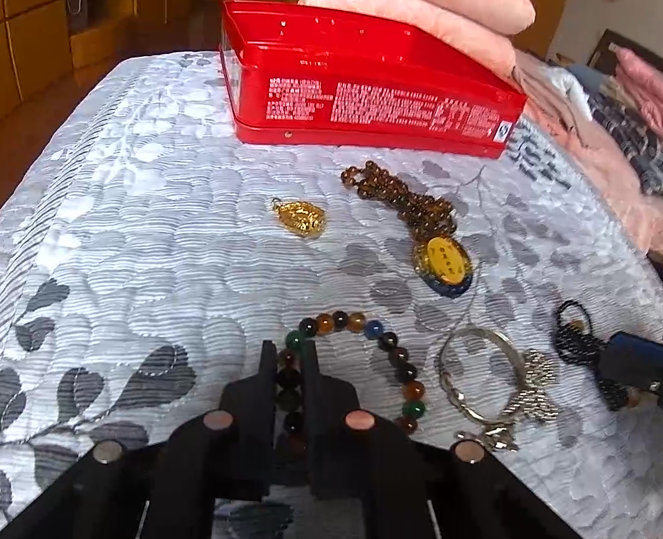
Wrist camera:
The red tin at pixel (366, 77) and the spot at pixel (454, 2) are 83 cm apart.
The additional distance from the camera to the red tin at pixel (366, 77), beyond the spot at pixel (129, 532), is 16 cm.
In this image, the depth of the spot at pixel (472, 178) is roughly 26 cm.
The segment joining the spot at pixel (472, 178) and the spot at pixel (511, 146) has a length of 13 cm.
